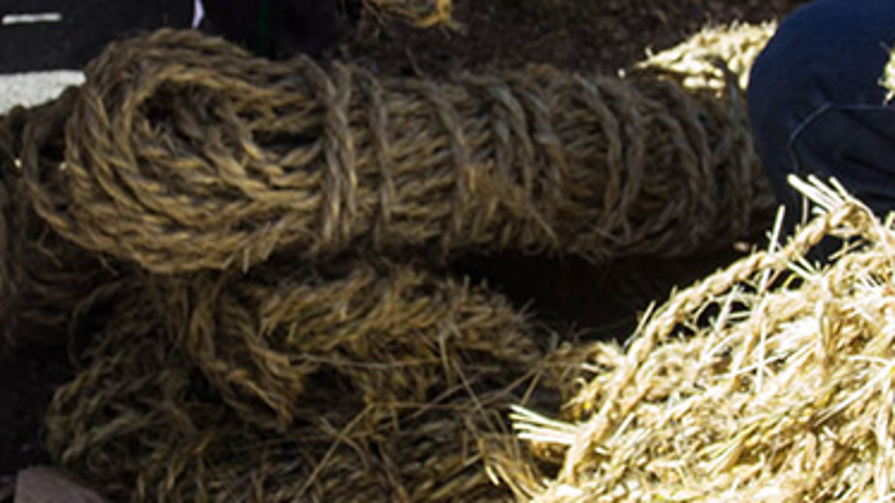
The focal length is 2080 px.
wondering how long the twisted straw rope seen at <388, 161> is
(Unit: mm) About 600 mm
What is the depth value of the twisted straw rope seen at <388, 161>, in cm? About 170.7 cm
